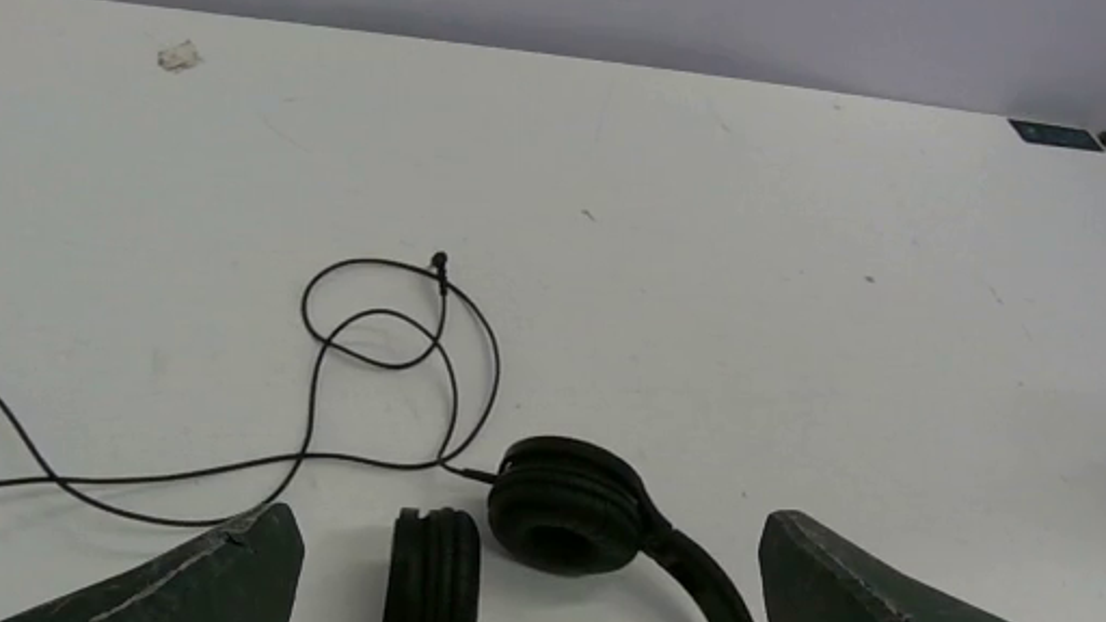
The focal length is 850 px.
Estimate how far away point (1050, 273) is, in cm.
66.3
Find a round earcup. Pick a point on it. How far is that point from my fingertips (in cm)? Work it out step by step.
Where the fingertips would meet: at (525, 527), depth: about 14.9 cm
Round earcup: at (564, 508), depth: about 34.8 cm
Forward = object depth - fingertip depth = 34.8 - 14.9 = 19.9 cm
Right of the fingertips: about 0.9 cm
Down from the fingertips: about 1.5 cm
Distance = sqrt(forward^2 + right^2 + down^2) = sqrt(19.9^2 + 0.9^2 + 1.5^2) = 20.0 cm
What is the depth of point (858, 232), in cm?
61.8
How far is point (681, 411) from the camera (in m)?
0.47
